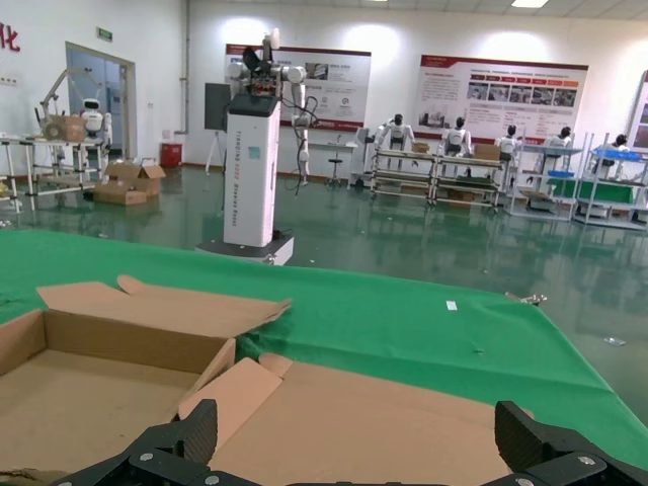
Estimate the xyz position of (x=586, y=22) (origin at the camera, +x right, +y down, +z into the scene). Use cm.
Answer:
(380.1, -324.8, 572.2)

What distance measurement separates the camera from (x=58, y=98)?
494.9cm

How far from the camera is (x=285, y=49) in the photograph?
249.90 inches

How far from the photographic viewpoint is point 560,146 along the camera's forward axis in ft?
18.877

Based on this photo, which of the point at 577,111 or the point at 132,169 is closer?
the point at 132,169

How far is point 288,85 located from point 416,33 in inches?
173.17

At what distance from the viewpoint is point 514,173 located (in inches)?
228.25

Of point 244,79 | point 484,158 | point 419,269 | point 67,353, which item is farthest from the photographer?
point 484,158

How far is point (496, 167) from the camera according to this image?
5.746 metres

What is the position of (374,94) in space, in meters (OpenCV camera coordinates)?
(0.771, -2.427, 6.376)

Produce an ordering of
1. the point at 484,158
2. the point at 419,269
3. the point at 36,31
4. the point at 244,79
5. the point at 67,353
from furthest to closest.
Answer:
the point at 484,158 → the point at 36,31 → the point at 419,269 → the point at 244,79 → the point at 67,353

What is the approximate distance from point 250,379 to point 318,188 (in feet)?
19.580

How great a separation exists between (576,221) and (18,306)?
644.3 cm

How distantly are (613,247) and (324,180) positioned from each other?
13.616 ft

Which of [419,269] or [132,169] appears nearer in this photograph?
[419,269]

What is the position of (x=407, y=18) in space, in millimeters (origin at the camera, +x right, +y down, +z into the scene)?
(1254, -3496, 6069)

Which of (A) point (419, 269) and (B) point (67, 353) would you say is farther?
(A) point (419, 269)

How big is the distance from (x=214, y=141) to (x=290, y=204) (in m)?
2.600

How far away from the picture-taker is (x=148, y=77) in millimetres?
6204

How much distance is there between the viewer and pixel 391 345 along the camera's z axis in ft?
1.854

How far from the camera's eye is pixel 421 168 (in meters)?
6.129

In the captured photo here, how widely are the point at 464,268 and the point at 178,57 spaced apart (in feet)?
19.578

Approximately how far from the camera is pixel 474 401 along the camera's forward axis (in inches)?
17.71
